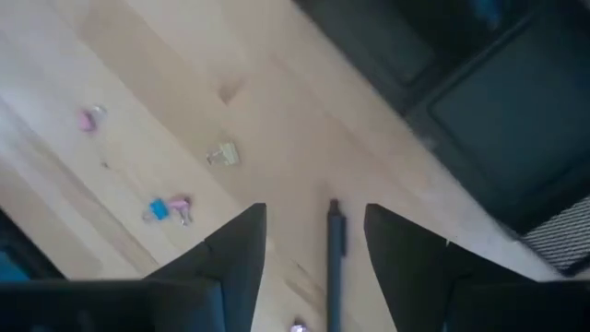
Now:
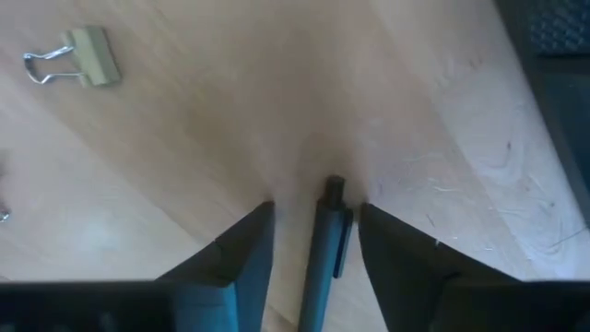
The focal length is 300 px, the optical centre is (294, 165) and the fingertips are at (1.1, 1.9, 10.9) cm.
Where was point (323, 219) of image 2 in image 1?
[330, 221]
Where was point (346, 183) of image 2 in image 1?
[339, 202]
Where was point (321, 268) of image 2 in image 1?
[333, 250]
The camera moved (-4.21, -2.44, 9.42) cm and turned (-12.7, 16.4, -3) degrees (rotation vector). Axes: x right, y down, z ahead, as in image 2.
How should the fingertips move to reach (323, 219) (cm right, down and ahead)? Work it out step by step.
Match in image 1: (330, 221)
Lens distortion: small
With the camera's turn undone = (330, 221) rotated by (12.7, -16.4, 3) degrees = (242, 153)
Disparity in x = 242 − 323 = -81 px
Pixels from centre = 242 − 294 = -52 px
Depth = (focal length × move right − pixels from centre × move ahead) ÷ disparity = (300 × (-4.21) − (-52) × 9.42) ÷ (-81) = (-1263 − (-489.84)) ÷ (-81) = -773.16 ÷ (-81) = 9.5 cm
Right of the camera = (x − centre x) × depth ÷ focal length = (323 − 294) × 9.5 ÷ 300 = 0.9 cm
Down from the camera = (y − centre y) × depth ÷ focal length = (219 − 165) × 9.5 ÷ 300 = 1.7 cm
From the fingertips = (right, down, depth) − fingertips = (0.9, 1.7, 9.5) − (1.1, 1.9, 10.9) = (-0.2, -0.2, -1.4) cm
Would the fingertips close on that exact spot? yes
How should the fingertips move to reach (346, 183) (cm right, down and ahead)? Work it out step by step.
Match in image 1: (339, 202)
Lens distortion: small
With the camera's turn undone = (339, 202) rotated by (12.7, -16.4, 3) degrees = (252, 135)
Disparity in x = 252 − 346 = -94 px
Pixels from centre = 252 − 294 = -42 px
Depth = (focal length × move right − pixels from centre × move ahead) ÷ disparity = (300 × (-4.21) − (-42) × 9.42) ÷ (-94) = (-1263 − (-395.64)) ÷ (-94) = -867.36 ÷ (-94) = 9.2 cm
Right of the camera = (x − centre x) × depth ÷ focal length = (346 − 294) × 9.2 ÷ 300 = 1.6 cm
Down from the camera = (y − centre y) × depth ÷ focal length = (183 − 165) × 9.2 ÷ 300 = 0.6 cm
From the fingertips = (right, down, depth) − fingertips = (1.6, 0.6, 9.2) − (1.1, 1.9, 10.9) = (0.5, -1.3, -1.7) cm
Would the fingertips close on that exact spot? no
